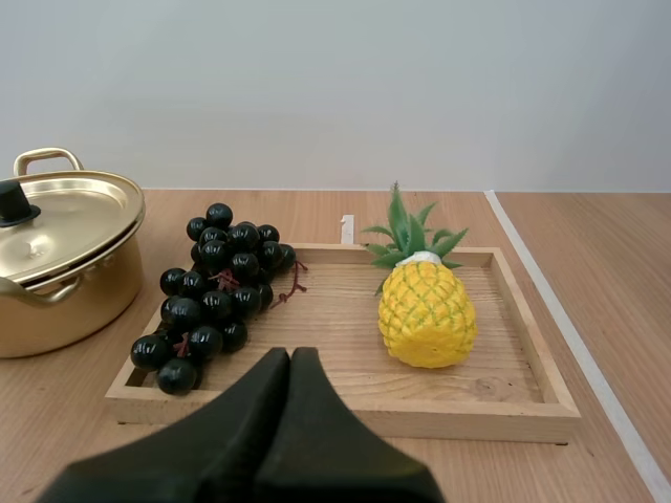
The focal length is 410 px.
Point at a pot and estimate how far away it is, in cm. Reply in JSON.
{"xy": [70, 264], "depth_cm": 24.5}
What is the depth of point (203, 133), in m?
0.45
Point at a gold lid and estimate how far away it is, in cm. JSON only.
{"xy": [89, 209], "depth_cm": 30.8}
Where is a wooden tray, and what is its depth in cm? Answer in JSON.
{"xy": [506, 393], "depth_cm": 24.2}
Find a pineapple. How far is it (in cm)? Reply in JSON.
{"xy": [427, 311], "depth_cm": 22.5}
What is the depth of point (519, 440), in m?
0.23
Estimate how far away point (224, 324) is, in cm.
26.3
